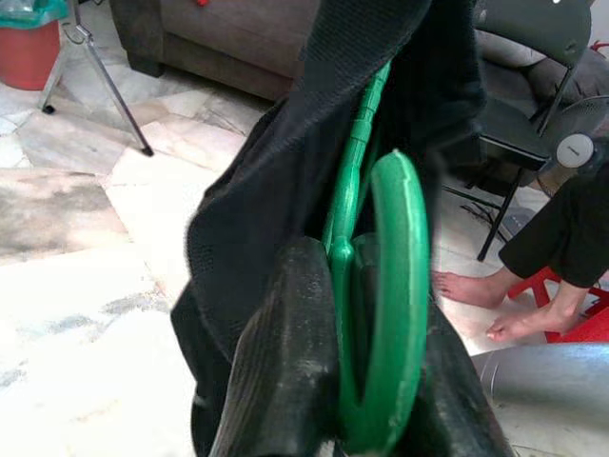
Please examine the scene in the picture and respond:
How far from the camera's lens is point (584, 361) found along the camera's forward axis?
264mm

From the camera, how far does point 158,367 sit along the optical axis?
0.813 metres

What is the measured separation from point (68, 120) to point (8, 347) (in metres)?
0.788

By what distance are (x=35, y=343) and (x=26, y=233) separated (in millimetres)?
300

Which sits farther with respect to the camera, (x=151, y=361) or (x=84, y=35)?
(x=84, y=35)

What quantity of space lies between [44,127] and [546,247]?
1.482 metres

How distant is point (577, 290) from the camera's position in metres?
0.912

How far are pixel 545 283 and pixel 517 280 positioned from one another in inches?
5.52

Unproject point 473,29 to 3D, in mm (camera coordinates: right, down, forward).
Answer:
(52, -63, 121)

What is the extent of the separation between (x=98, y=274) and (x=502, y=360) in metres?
0.890

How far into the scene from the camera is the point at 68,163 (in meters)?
1.120

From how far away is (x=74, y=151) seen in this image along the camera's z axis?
1156 millimetres

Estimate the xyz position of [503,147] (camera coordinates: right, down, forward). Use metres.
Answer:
(0.533, -0.219, 1.044)

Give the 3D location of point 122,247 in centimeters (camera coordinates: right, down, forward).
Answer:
(-47.7, 5.1, 97.5)

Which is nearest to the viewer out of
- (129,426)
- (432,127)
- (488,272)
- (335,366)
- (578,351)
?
(335,366)

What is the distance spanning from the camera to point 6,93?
1.255 meters

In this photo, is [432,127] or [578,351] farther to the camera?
[578,351]

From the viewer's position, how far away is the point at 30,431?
0.679m

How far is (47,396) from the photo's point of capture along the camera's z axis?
720mm

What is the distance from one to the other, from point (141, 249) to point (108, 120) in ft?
1.911

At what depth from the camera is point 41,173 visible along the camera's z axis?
3.496 feet

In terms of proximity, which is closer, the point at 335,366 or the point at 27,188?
the point at 335,366

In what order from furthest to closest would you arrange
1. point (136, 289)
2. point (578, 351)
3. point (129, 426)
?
point (136, 289) > point (129, 426) > point (578, 351)
